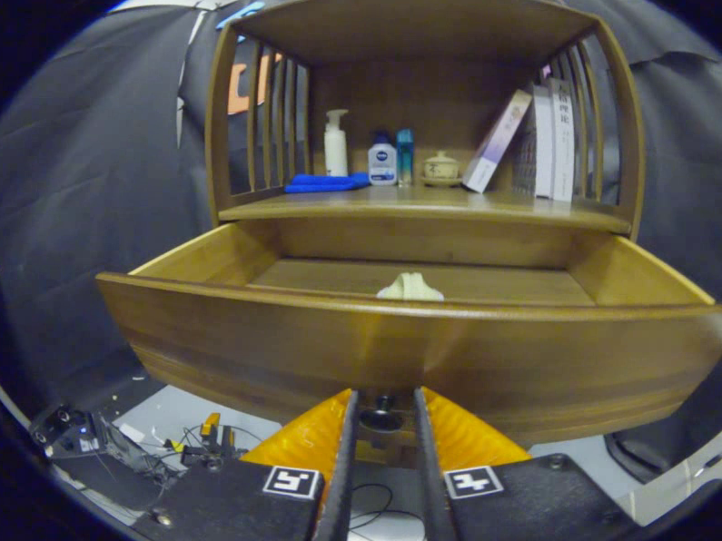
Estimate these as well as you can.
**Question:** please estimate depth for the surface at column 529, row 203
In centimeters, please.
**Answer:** 34.5 cm.

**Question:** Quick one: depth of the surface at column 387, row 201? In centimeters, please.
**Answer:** 35.6 cm.

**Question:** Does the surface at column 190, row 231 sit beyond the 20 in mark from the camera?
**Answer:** Yes.

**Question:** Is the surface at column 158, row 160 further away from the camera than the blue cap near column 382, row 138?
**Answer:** Yes.

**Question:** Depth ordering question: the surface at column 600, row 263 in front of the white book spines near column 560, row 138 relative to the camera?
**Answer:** Yes.

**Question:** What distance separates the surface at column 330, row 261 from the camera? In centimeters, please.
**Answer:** 46.7 cm.

